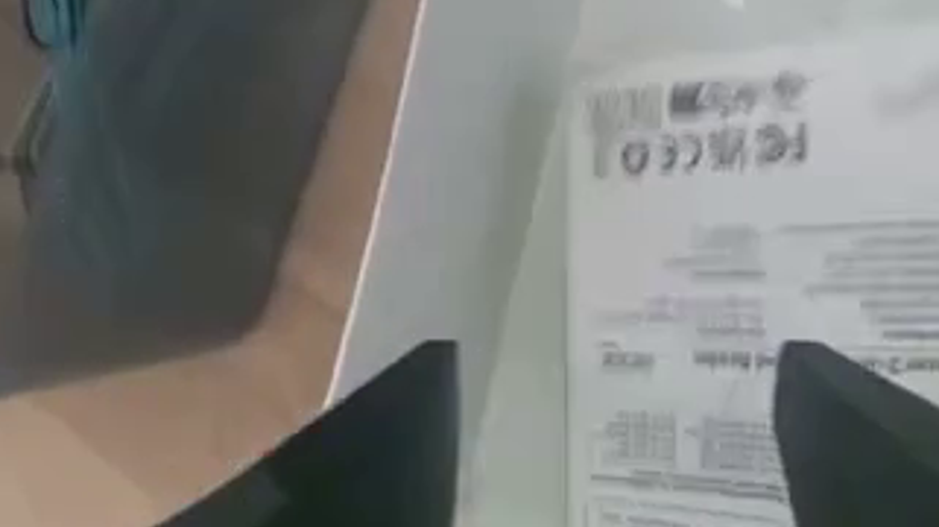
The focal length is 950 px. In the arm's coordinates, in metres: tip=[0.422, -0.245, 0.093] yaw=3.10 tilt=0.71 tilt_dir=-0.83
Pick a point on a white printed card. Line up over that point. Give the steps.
White printed card: pixel (694, 323)
Spot straight below the gripper: (829, 374)
Error right in the picture ≈ -0.019 m
Error up in the picture ≈ 0.009 m
Picture right, in the arm's axes = (cos(yaw), sin(yaw)) = (cos(3.10), sin(3.10)) = (-0.999, 0.042)
Picture up, in the arm's axes = (-sin(yaw), cos(yaw)) = (-0.042, -0.999)
Move = error right × picture right + error up × picture up = -0.019 × (-0.999, 0.042) + 0.009 × (-0.042, -0.999) = (0.019, -0.010) m
New position = tip + move = (0.422, -0.245) + (0.019, -0.010) = (0.441, -0.255) m
Distance to move = √(0.019² + (-0.010)²) = 0.021 m
Lined up already (within 0.02 m)? 0.021 ≥ 0.02, so no
